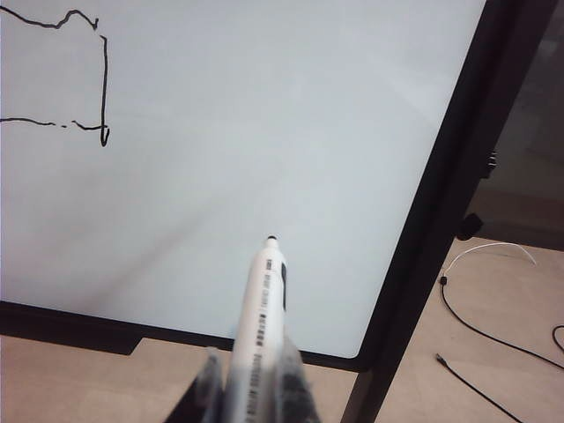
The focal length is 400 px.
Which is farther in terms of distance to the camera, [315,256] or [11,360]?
[11,360]

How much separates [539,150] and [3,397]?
232.2cm

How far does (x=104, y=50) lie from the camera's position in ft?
0.905

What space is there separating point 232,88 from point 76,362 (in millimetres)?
1150

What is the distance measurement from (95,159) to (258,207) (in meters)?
0.132

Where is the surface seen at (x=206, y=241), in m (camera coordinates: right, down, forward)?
(-0.069, 0.026, 0.343)

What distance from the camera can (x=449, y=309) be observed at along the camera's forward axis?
5.243ft

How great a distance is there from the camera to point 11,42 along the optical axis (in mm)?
277

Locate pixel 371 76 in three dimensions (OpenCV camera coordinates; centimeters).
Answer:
(5.7, -9.1, 27.4)

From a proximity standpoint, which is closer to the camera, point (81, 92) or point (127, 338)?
point (81, 92)

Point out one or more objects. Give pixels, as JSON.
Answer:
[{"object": "pen", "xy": [261, 308]}]

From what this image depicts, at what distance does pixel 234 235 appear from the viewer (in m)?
0.339

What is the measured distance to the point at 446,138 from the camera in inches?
11.26

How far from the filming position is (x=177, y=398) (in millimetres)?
1093

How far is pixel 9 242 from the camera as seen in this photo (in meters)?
0.356

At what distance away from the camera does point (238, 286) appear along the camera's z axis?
363 millimetres

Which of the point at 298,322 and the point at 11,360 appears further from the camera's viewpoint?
the point at 11,360

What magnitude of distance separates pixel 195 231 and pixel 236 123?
0.101 meters
